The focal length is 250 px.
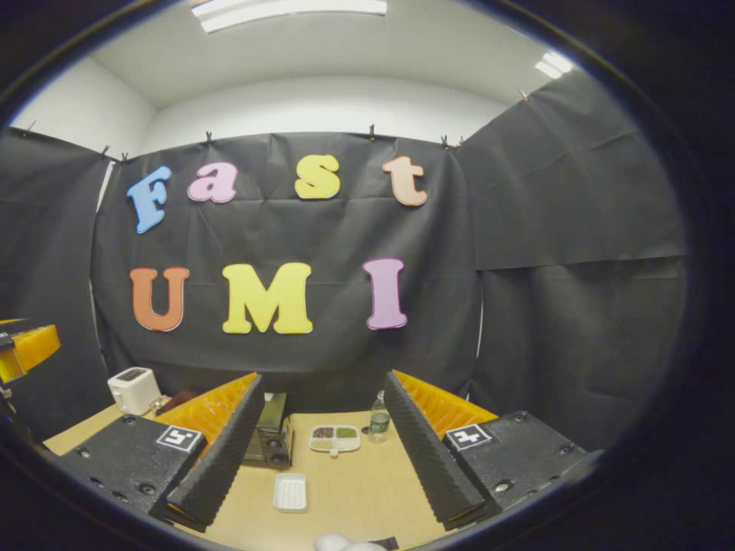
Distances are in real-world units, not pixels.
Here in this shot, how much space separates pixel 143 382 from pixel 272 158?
45.79 inches

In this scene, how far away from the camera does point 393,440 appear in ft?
1.91

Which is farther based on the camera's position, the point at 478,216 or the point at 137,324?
the point at 478,216

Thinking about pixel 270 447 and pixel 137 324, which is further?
pixel 137 324

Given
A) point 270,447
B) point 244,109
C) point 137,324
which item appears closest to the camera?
point 270,447

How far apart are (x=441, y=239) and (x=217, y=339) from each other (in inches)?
39.88

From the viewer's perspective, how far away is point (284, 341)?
816 mm

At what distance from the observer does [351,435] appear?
598 millimetres

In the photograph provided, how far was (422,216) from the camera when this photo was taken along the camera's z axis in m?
1.00

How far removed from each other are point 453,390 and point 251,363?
2.931 feet

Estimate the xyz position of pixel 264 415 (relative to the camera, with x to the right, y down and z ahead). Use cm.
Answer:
(-22.8, 38.6, 45.5)

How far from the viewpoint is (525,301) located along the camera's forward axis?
2.487 feet

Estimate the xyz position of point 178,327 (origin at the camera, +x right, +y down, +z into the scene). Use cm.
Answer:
(-71.8, 23.1, 71.6)

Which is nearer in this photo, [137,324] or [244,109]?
[137,324]

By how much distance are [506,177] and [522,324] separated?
0.65 meters

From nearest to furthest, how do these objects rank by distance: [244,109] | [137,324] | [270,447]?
1. [270,447]
2. [137,324]
3. [244,109]

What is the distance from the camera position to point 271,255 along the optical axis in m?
0.85

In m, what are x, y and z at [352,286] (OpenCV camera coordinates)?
(-0.054, 0.046, 0.898)

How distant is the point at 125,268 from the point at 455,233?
1.45 meters

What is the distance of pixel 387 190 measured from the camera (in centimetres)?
98.8

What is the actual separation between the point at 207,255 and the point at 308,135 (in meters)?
0.77

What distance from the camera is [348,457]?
49.6 centimetres

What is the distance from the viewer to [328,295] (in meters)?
0.88
